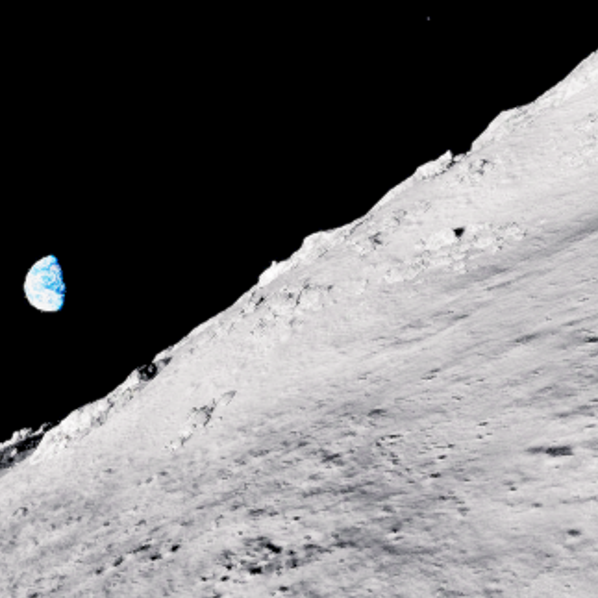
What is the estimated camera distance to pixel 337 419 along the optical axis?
1034 inches

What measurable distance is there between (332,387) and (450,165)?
38.9 meters

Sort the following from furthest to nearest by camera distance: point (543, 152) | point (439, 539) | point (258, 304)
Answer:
point (258, 304) > point (543, 152) > point (439, 539)

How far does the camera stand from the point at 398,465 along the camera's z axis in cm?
1848

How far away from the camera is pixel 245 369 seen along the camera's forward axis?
1790 inches

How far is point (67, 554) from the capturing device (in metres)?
32.7

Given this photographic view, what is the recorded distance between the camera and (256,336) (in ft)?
161

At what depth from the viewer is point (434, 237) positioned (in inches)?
1751

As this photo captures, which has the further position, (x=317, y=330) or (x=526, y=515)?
(x=317, y=330)

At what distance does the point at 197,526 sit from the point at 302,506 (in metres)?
6.12

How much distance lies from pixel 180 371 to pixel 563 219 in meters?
35.7

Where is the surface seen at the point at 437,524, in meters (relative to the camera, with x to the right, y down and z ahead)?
(3.41, 5.35, 14.63)

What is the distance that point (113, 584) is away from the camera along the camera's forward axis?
23.6 metres

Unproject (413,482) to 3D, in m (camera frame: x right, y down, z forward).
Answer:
(3.32, 5.07, 17.09)

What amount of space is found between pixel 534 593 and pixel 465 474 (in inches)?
195

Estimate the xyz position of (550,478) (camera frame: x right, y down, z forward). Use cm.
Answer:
(588, 412, 1367)

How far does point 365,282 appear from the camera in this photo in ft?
148

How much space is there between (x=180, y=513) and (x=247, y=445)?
539cm

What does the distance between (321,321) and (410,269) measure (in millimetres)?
7549

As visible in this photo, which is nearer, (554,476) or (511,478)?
(554,476)

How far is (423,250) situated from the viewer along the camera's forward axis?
148 ft

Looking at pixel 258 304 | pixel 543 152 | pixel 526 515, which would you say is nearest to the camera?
pixel 526 515

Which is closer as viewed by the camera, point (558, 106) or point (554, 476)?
point (554, 476)
